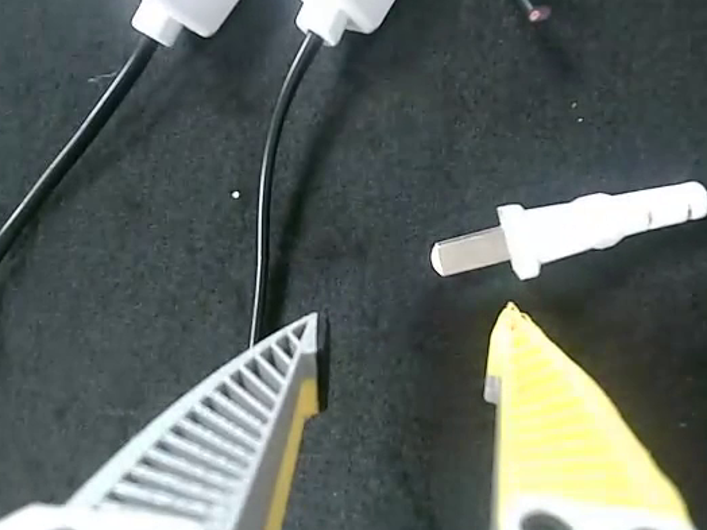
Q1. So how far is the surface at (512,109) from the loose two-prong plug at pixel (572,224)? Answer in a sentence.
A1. As the crow flies, the surface at (512,109) to the loose two-prong plug at pixel (572,224) is 1.5 inches.

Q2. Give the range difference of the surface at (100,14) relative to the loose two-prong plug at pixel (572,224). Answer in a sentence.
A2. Taking the loose two-prong plug at pixel (572,224) as the reference, the surface at (100,14) is farther away by 2.6 inches.

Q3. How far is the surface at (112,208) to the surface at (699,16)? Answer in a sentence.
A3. In the real scene, the surface at (112,208) and the surface at (699,16) are separated by 6.2 inches, point to point.

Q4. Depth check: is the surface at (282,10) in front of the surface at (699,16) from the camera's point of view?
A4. no

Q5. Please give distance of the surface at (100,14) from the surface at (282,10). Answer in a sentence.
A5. A string stretched from the surface at (100,14) to the surface at (282,10) would measure 2.4 inches.

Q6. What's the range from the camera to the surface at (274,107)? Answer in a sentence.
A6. From the lens, the surface at (274,107) is about 6.4 inches away.

